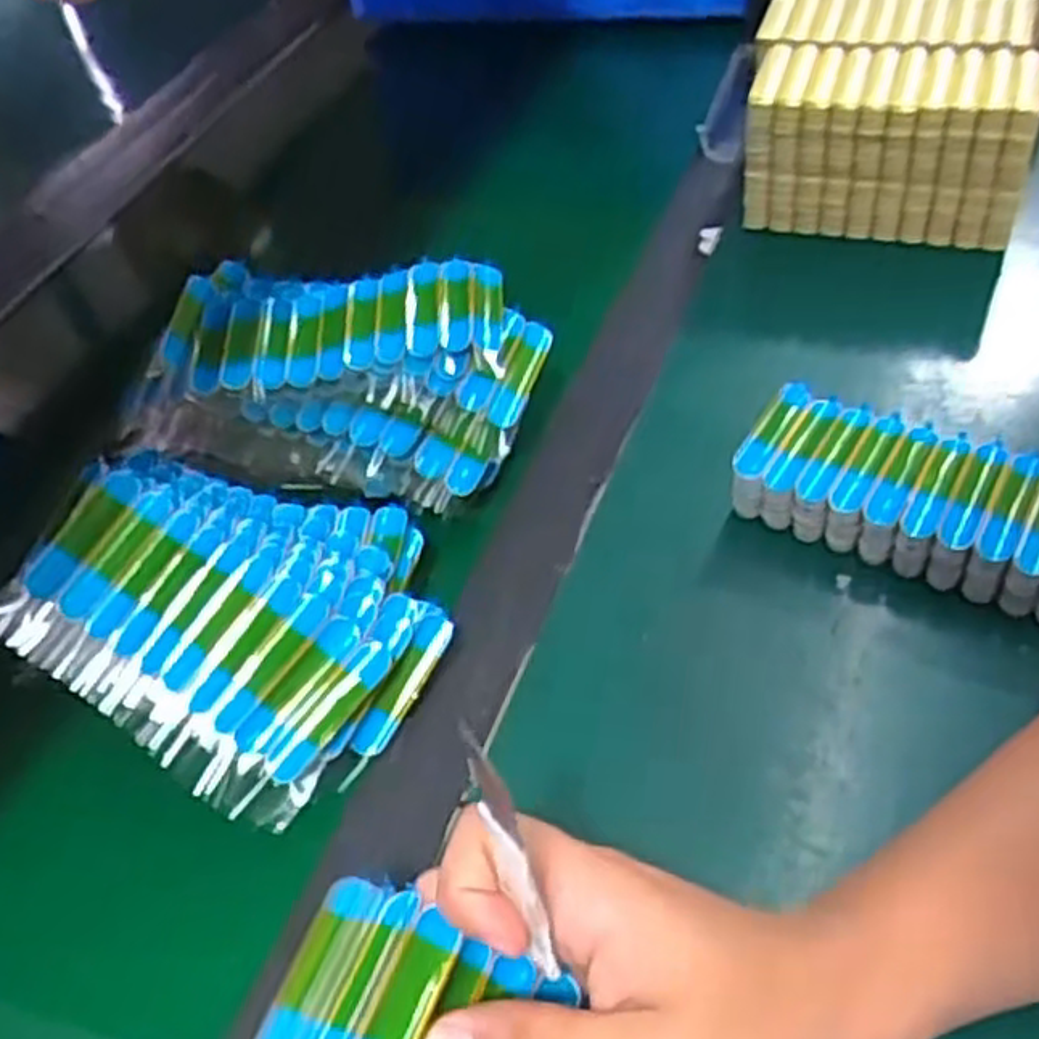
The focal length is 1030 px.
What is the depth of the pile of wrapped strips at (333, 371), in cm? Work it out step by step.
Opposite edges: (158, 341), (528, 406)
Physical span ≈ 18.4 cm
Span in pixels = √((528 − 158)² + (406 − 341)²) = 376 px
Distance from the camera = focal length × physical span ÷ span in pixels = 1030 × 18.4 ÷ 376 = 50.4 cm
